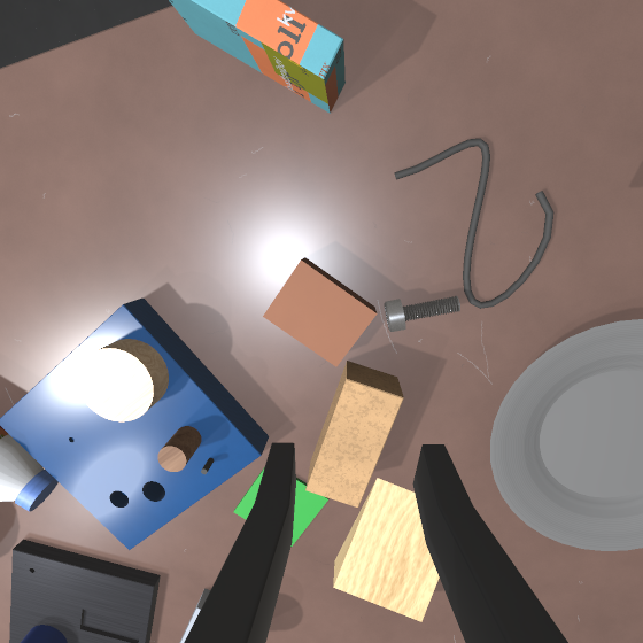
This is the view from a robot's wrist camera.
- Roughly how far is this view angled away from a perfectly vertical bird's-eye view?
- Approx. 14°
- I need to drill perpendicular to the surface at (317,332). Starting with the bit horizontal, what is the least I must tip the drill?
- Approx. 90°
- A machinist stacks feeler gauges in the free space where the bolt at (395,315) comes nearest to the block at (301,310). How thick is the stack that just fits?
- Approx. 0.7 centimeters
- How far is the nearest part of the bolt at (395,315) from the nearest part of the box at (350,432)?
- Approx. 3.5 centimeters
